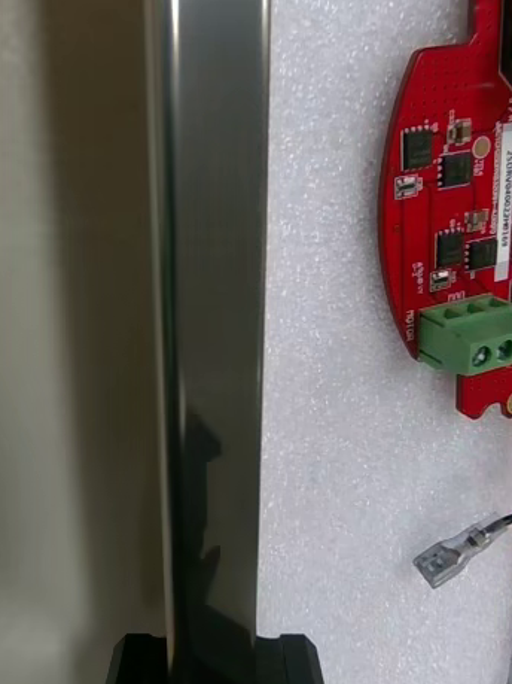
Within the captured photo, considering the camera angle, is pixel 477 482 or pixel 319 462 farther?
pixel 477 482

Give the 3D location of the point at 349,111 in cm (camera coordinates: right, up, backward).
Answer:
(1.8, 4.5, -11.8)

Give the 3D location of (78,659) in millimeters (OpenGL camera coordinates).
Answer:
(-38, -68, -120)

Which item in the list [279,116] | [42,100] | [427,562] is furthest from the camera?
[427,562]

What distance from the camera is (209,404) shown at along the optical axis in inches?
2.87

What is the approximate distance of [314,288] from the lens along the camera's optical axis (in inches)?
4.93

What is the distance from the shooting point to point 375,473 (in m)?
0.15

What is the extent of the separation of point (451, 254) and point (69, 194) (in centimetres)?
8.4

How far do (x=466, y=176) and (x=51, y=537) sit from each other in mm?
115

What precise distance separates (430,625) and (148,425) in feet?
0.39

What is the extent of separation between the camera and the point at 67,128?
94mm

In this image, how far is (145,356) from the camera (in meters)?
0.11

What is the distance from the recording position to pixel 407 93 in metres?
0.12

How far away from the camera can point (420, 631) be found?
17.4 cm

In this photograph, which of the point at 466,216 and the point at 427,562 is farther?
the point at 427,562

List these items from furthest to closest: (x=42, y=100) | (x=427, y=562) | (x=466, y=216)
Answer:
(x=427, y=562), (x=466, y=216), (x=42, y=100)

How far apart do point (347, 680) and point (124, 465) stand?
0.10 m

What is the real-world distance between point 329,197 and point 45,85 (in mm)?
58

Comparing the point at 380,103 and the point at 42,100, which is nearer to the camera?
the point at 42,100

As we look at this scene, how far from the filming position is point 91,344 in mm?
105

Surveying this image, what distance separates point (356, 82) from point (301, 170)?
0.79 inches

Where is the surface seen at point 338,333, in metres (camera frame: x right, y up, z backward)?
(0.018, 0.002, -0.131)

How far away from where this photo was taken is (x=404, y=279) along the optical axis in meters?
0.13
